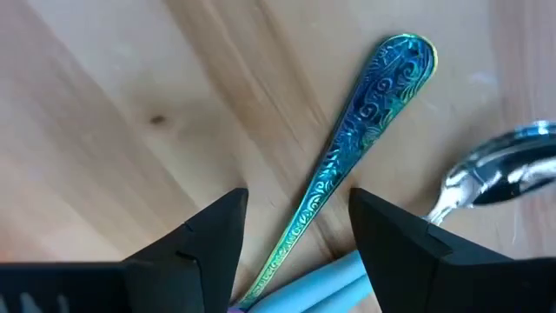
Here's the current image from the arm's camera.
Question: How far away does the spot at pixel (87, 242) sit from the point where this was shot in inches? Roughly is fine. Digits only.
Answer: 5

Question: How far apart are the pale blue handle at (317, 291) and the iridescent spoon at (356, 149) in real space, point to point in inches? Roughly is fine. Digits only.
Answer: 3

Question: Which of the iridescent spoon at (356, 149) and the pale blue handle at (317, 291) is the camera farther from?
Answer: pale blue handle

Question: Range to the spot at pixel (363, 140) in inches? Roughly is fine. Digits only.
Answer: 4

Question: I'd like the distance from the camera to the spot at pixel (260, 281). Give it in inches. Roughly is fine. Digits only.
Answer: 5

